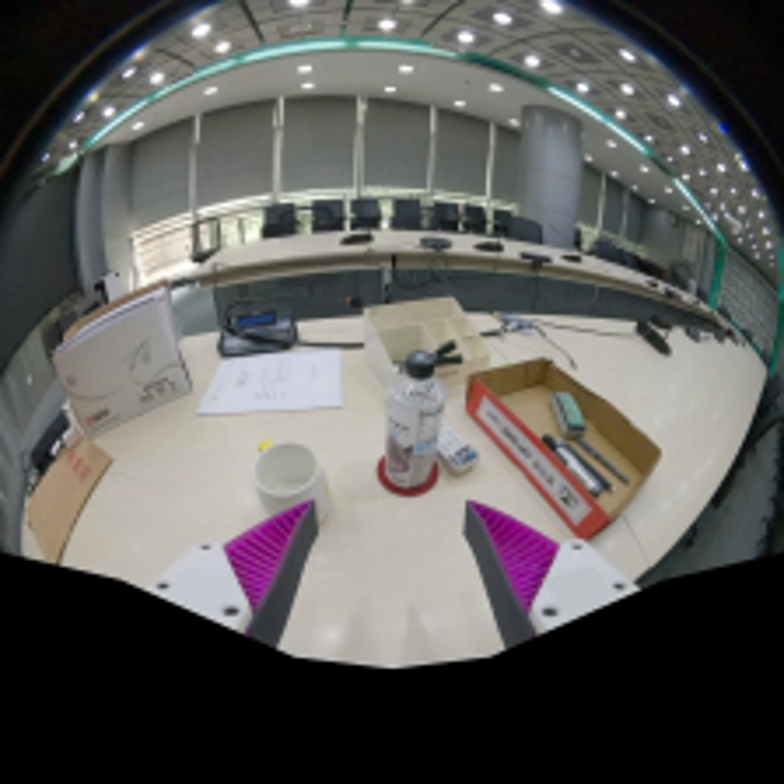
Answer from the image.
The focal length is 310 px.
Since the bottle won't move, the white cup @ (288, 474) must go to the right in the image to meet it.
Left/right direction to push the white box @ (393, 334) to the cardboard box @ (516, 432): right.
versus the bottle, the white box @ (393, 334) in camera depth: farther
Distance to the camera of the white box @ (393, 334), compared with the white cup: farther.
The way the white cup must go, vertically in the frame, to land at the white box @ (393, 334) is up.
